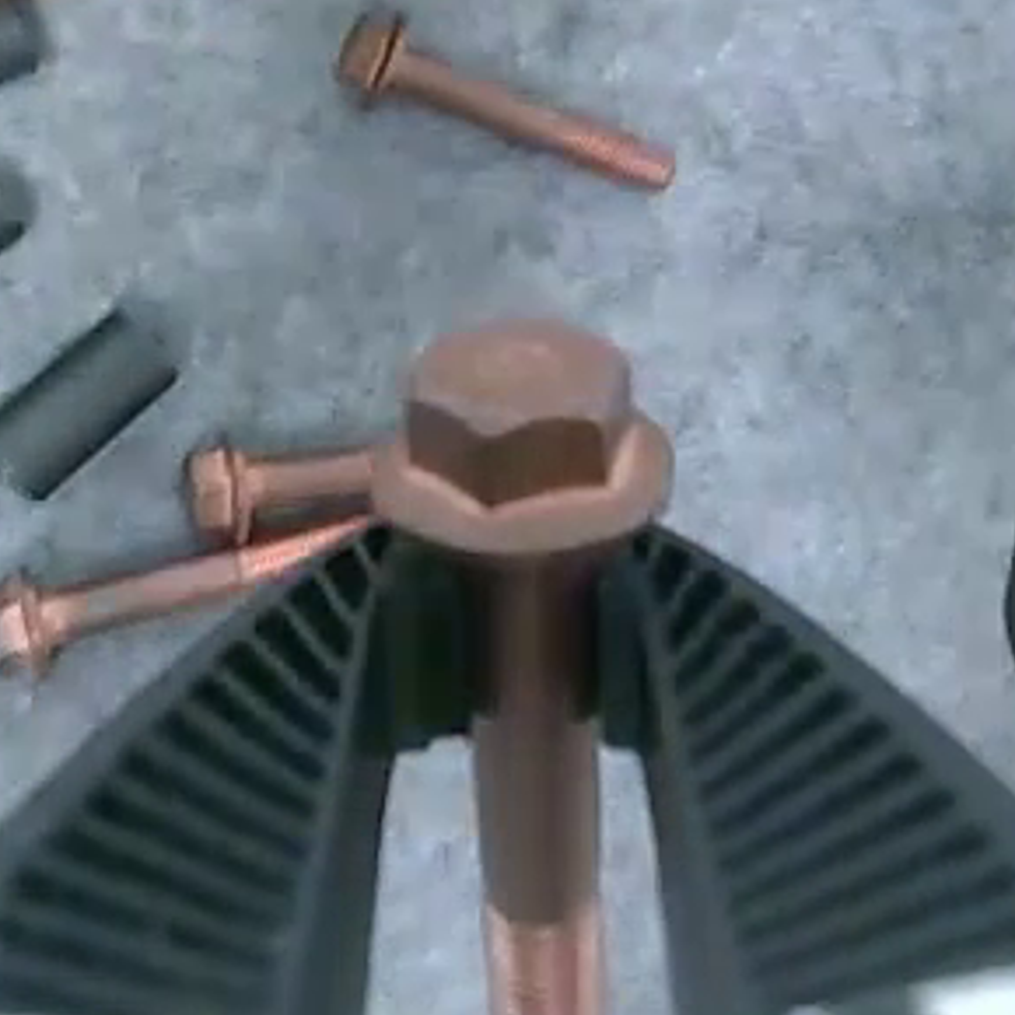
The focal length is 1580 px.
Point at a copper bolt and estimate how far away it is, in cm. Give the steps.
Pixel: (376, 64)
Edge pixels: (346, 47), (671, 155)
Size in the image = sqrt((671 - 346)**2 + (155 - 47)**2) = 342 px
Actual size ~ 7.4 cm
Depth = focal length * actual size / size in the image = 1580 * 7.4 / 342 = 34.2 cm
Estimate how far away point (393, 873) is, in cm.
30.0
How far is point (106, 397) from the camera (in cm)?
28.7
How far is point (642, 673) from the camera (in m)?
0.114
